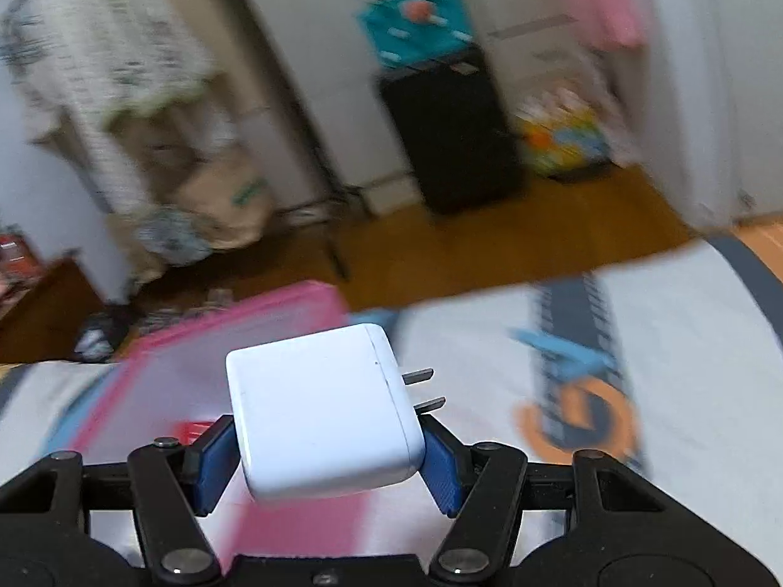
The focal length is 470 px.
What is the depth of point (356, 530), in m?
0.272
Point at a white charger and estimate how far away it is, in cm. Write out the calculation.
Location: (323, 412)
Edges: (236, 434), (409, 397)
Size in the image = √((409 − 236)² + (434 − 397)²) = 177 px
True size ≈ 4.7 cm
Depth = focal length × true size / size in the image = 470 × 4.7 / 177 = 12.5 cm
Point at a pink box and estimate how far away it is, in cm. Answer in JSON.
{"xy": [229, 337], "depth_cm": 38.0}
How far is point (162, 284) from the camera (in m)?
2.019
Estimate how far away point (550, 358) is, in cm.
30.6
